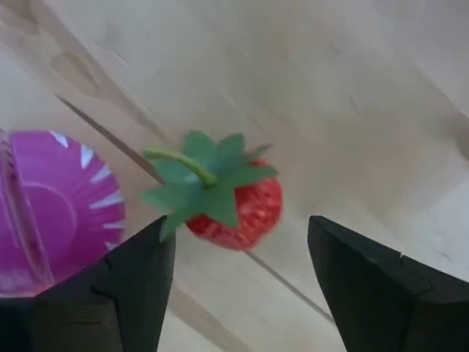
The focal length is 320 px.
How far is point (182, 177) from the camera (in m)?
0.114
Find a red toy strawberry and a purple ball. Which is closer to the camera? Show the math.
Red toy strawberry: pixel (220, 194), depth ~ 10.6 cm
Purple ball: pixel (19, 200), depth ~ 8.3 cm
Comparison: 8.3 < 10.6
Closer: purple ball
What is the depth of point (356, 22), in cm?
9.9
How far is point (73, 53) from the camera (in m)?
0.109
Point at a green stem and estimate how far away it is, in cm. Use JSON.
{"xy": [153, 153], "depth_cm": 11.5}
